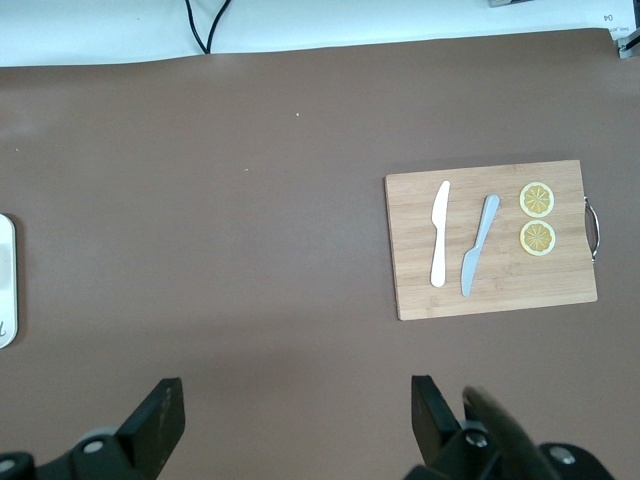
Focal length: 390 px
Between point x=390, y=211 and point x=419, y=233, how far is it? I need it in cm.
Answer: 5.9cm
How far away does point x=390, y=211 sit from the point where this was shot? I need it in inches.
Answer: 24.9in
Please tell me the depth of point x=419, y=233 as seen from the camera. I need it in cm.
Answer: 63.0cm
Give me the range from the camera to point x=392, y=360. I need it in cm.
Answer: 62.8cm
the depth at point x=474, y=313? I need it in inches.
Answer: 24.9in
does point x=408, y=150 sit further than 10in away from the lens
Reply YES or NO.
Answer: YES
